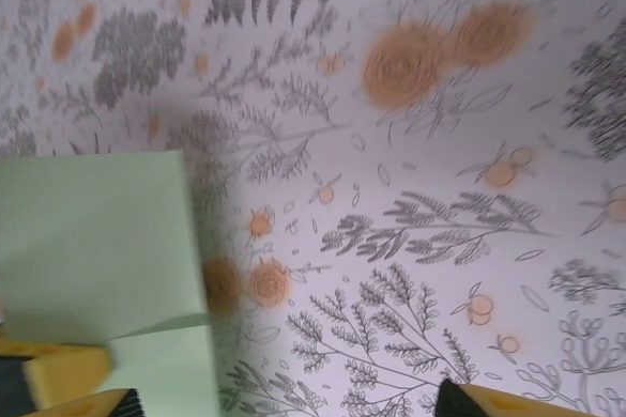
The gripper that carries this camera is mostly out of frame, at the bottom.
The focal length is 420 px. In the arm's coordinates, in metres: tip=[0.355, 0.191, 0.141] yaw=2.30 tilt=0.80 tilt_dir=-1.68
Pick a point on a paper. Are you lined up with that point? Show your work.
Paper: at (92, 231)
Spot straight below the gripper: (442, 348)
Gap right in the picture ≈ -0.151 m
Gap up in the picture ≈ 0.061 m
Picture right, in the arm's axes = (cos(yaw), sin(yaw)) = (cos(2.30), sin(2.30)) = (-0.666, 0.746)
Picture up, in the arm's axes = (-sin(yaw), cos(yaw)) = (-0.746, -0.666)
Move = gap right · picture right + gap up · picture up = -0.151 · (-0.666, 0.746) + 0.061 · (-0.746, -0.666) = (0.055, -0.153) m
Goal = tip + move = (0.355, 0.191) + (0.055, -0.153) = (0.410, 0.038) m
Distance to move = √(0.055² + (-0.153)²) = 0.163 m
Lined up (within 0.02 m)? 0.163 ≥ 0.02, so no
